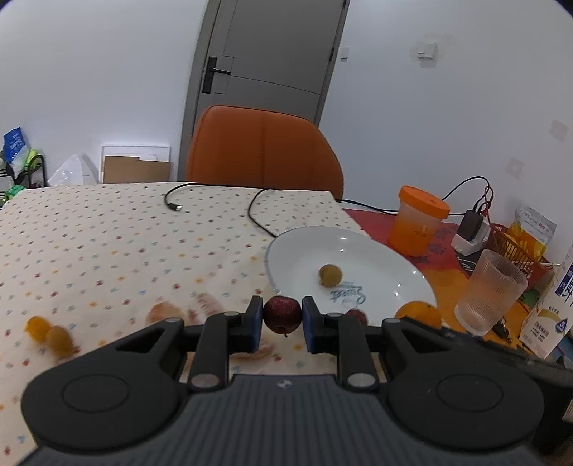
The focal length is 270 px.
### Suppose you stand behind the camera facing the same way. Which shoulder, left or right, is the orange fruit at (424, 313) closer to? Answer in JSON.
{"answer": "right"}

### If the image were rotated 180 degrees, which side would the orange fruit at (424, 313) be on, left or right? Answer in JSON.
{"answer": "left"}

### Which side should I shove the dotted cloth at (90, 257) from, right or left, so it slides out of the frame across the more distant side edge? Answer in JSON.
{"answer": "left"}

